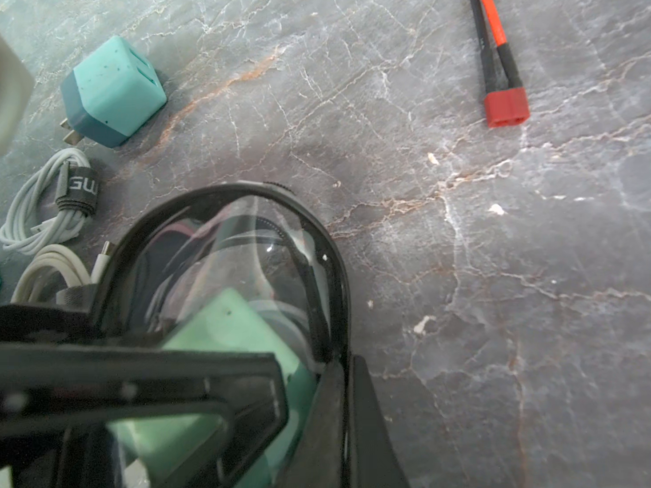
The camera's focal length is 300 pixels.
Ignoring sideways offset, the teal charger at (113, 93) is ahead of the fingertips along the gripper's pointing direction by 11 centimetres.
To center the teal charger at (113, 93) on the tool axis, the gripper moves 12 centimetres left and 7 centimetres up.
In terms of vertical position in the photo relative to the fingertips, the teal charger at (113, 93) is further up.
